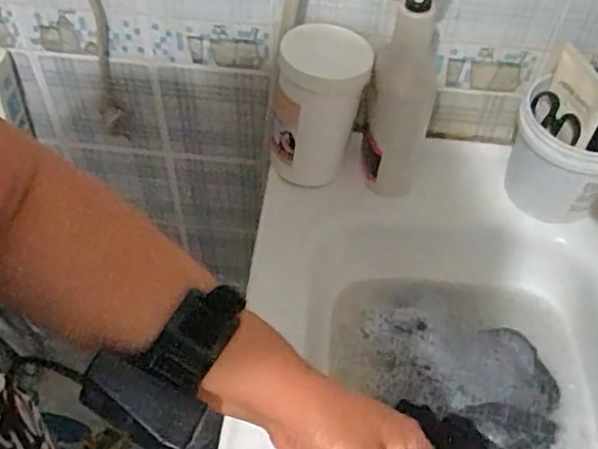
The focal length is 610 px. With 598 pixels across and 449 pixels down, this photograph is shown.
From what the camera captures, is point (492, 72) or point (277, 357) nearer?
point (277, 357)

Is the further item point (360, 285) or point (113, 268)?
point (360, 285)

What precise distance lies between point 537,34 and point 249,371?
0.49 meters

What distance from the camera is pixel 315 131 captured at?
66.0 centimetres

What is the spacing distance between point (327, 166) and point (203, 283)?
356 mm

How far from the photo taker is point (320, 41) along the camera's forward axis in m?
0.63

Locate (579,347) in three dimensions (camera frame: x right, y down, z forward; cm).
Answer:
(29.9, 13.2, 64.8)

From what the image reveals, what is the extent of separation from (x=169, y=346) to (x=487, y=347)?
1.425 ft

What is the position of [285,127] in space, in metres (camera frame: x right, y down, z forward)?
(-0.015, -0.108, 0.677)

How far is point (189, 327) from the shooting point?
13.90 inches

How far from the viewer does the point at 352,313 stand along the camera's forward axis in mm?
698

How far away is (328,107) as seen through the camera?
0.62 metres

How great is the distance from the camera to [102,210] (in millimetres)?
365

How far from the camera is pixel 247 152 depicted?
831 mm

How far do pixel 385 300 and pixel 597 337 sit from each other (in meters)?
0.23

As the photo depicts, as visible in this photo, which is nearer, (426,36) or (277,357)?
(277,357)

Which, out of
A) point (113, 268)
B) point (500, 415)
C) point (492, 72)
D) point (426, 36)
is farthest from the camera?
point (492, 72)

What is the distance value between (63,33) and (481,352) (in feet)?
2.00

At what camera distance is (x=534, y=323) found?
0.68 metres

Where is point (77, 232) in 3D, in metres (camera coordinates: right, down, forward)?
(-0.130, 0.005, 0.357)

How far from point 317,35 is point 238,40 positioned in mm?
113

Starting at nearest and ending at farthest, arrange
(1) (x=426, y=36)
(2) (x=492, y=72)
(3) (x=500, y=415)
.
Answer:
(1) (x=426, y=36), (3) (x=500, y=415), (2) (x=492, y=72)

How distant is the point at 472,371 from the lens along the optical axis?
2.152ft
